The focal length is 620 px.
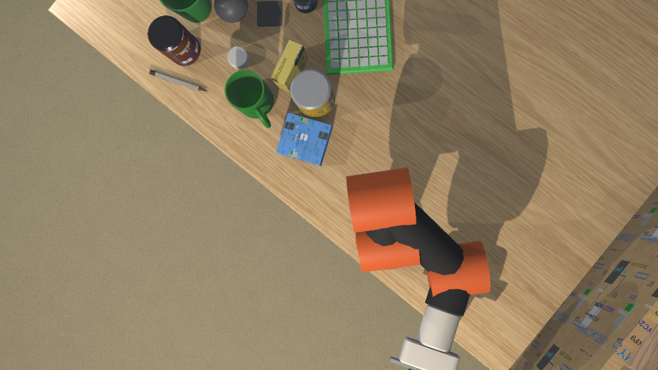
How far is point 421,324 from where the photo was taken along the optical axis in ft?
3.435

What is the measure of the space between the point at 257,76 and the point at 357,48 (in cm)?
21.2

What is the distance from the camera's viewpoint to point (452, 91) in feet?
3.931

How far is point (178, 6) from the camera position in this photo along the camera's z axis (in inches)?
48.34

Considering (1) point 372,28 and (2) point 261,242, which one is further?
(2) point 261,242

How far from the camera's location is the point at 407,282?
1187mm

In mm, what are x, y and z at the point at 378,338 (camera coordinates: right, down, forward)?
(152, 470, 1890)

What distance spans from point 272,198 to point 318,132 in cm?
78.3

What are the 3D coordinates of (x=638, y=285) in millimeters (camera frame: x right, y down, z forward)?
(469, 152, 934)

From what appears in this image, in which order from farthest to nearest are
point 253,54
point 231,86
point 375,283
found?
point 375,283 → point 253,54 → point 231,86

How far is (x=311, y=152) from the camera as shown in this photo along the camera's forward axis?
3.889ft

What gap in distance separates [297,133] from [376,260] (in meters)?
0.328

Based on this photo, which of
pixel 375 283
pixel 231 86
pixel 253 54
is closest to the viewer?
pixel 231 86

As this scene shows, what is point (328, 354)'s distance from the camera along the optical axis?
1900mm

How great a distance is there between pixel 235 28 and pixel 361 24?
0.838 ft

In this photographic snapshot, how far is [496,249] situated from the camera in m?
1.176

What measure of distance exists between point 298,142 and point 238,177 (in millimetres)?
799

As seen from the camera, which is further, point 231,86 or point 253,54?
point 253,54

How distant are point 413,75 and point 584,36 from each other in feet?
1.096

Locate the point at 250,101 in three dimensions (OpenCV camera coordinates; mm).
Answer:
(-156, -166, 1226)

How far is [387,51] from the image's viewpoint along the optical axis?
1199mm

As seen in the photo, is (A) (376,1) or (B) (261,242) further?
(B) (261,242)

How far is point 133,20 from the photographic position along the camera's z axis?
125.9 centimetres
